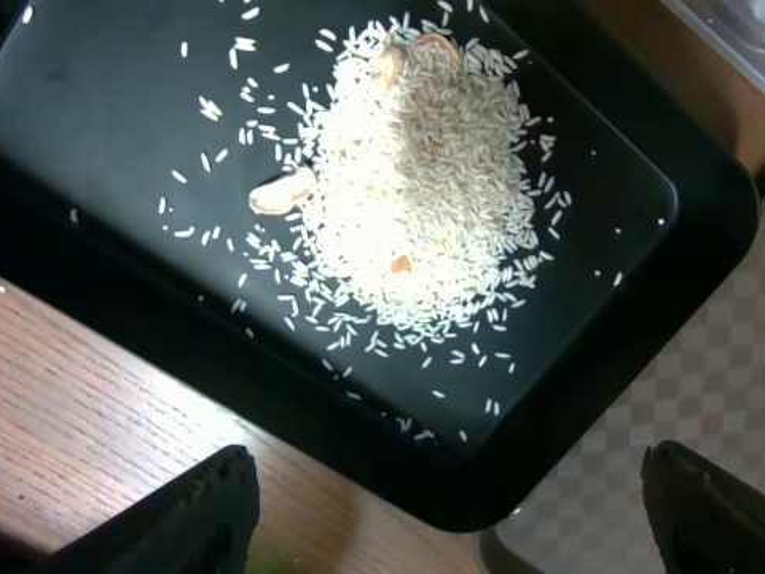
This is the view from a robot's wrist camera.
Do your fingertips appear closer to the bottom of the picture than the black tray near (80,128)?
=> yes
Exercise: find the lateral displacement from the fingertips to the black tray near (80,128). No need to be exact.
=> 14 centimetres to the left
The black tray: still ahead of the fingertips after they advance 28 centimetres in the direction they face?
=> no
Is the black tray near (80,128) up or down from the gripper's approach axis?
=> up
